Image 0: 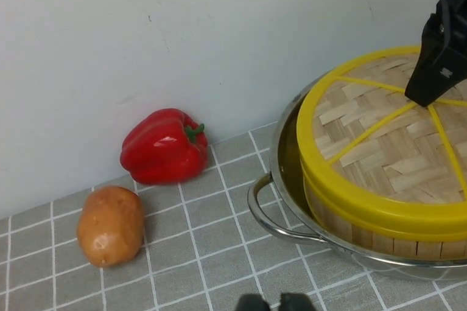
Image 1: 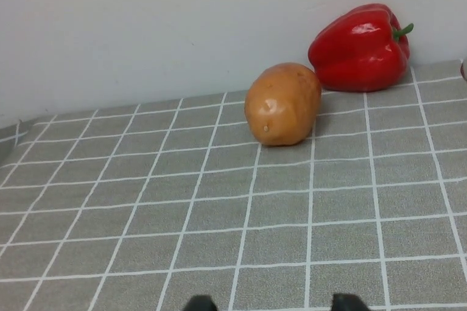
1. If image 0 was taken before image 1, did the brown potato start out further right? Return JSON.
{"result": "no"}
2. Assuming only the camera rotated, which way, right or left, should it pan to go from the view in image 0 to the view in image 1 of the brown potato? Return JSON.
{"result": "left"}
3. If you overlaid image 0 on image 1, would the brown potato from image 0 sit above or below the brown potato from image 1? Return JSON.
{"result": "below"}
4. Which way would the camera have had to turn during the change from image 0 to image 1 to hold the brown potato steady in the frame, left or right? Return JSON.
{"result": "right"}
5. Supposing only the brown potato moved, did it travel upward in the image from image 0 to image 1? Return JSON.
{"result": "yes"}
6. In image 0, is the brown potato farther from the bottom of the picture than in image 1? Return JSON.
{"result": "no"}
